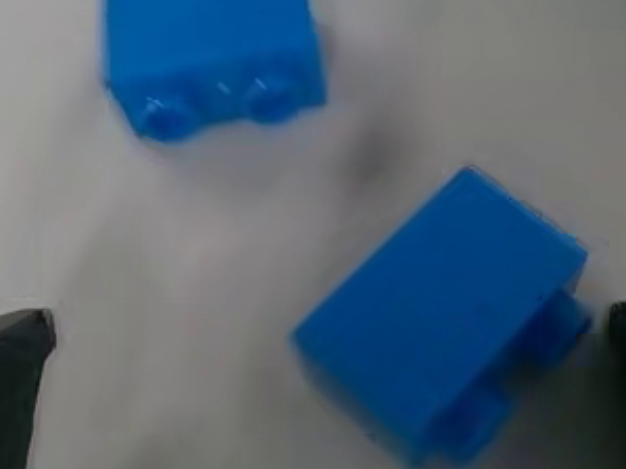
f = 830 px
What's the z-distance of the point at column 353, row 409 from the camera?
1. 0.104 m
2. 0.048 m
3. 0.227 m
1.
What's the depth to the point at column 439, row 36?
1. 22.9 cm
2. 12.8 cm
2.
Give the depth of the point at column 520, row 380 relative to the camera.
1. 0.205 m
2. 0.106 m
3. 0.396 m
2.
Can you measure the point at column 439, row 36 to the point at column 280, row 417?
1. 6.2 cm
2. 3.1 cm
1.
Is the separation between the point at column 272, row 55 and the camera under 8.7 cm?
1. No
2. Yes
1.
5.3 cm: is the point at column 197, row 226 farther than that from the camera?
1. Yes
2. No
1.
